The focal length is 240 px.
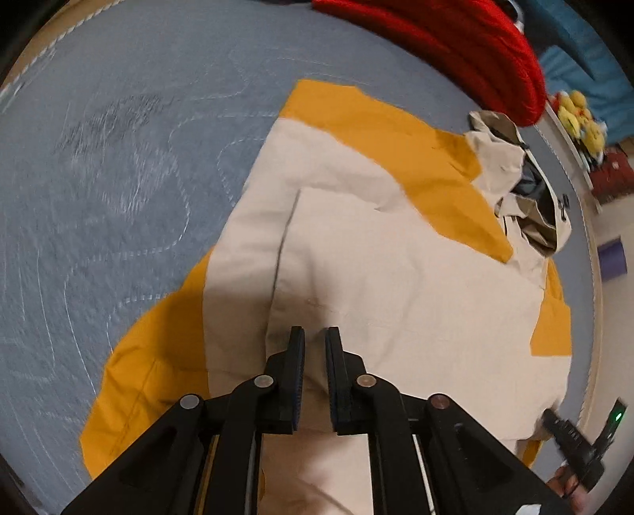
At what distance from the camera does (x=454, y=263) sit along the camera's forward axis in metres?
0.184

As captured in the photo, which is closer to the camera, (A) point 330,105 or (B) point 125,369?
(B) point 125,369

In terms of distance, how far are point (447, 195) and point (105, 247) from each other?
0.283m

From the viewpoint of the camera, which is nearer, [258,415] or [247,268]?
[258,415]

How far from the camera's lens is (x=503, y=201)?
0.247 meters

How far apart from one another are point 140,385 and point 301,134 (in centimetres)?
20.7

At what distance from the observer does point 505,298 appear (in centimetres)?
20.7

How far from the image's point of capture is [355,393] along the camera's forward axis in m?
0.074

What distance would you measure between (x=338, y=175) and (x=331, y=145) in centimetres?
2.9

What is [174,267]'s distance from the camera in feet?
0.453

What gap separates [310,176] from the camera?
162mm

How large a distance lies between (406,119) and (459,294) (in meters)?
0.199

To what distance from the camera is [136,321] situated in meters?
0.120

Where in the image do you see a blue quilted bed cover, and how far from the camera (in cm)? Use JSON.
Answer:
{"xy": [119, 178], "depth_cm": 14.1}

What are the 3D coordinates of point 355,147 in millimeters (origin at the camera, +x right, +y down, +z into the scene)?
(34, -102, 185)

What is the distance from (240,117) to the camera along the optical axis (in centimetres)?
18.5

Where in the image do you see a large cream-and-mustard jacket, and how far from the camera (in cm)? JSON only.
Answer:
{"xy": [388, 254], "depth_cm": 16.2}

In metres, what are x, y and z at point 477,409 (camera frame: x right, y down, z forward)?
(0.159, 0.138, 0.170)

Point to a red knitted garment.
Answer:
(468, 52)

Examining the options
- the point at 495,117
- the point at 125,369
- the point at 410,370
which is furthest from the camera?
the point at 495,117
